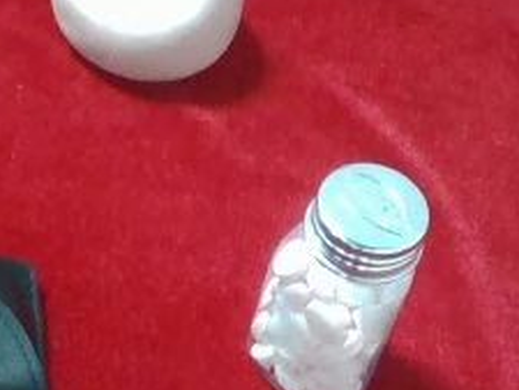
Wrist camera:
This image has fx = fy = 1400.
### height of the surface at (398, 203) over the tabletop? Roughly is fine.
0.08 m

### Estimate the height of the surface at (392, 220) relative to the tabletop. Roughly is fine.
0.08 m

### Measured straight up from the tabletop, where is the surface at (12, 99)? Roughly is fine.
0.00 m

